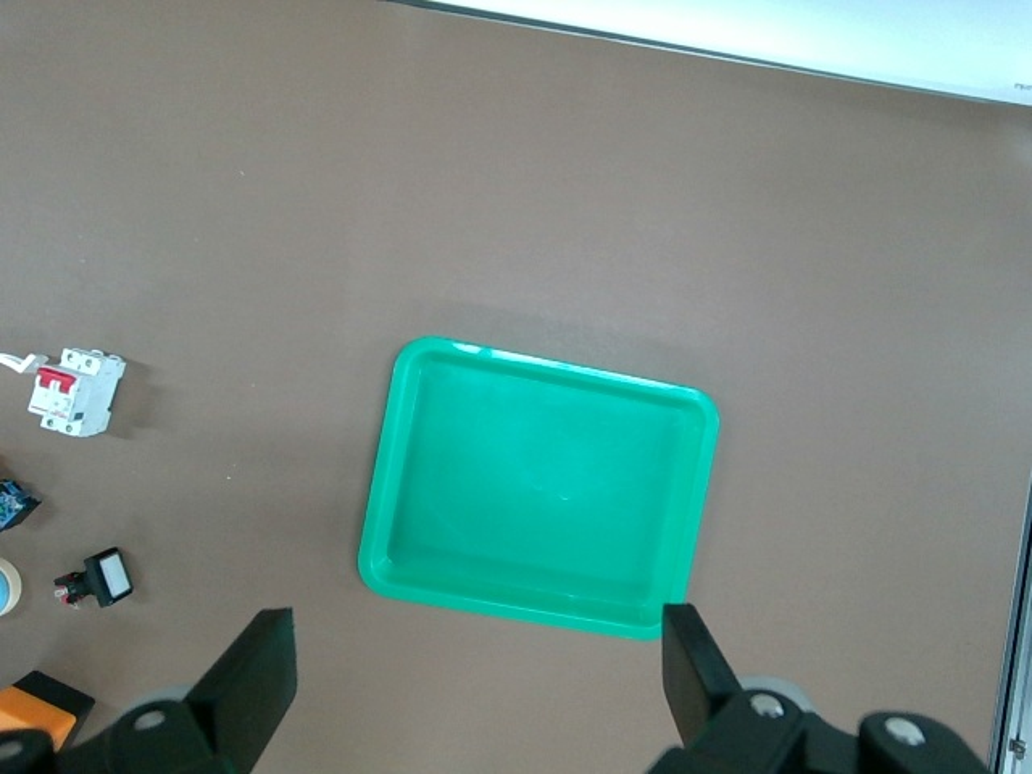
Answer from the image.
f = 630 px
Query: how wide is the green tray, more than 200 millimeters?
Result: yes
